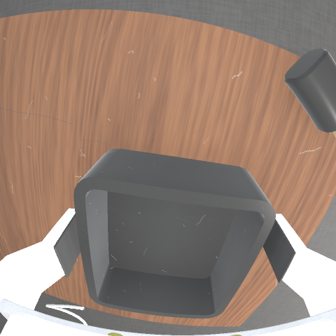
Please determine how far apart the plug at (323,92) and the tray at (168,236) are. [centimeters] 12.8 cm
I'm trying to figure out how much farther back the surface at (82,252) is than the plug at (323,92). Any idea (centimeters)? 2.5 cm
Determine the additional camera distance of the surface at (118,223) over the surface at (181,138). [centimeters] 2.1 cm
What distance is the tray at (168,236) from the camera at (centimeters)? 14.1 cm
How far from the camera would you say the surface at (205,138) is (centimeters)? 11.6 cm
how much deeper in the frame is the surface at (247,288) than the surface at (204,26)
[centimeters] 7.6 cm
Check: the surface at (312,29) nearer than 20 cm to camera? Yes
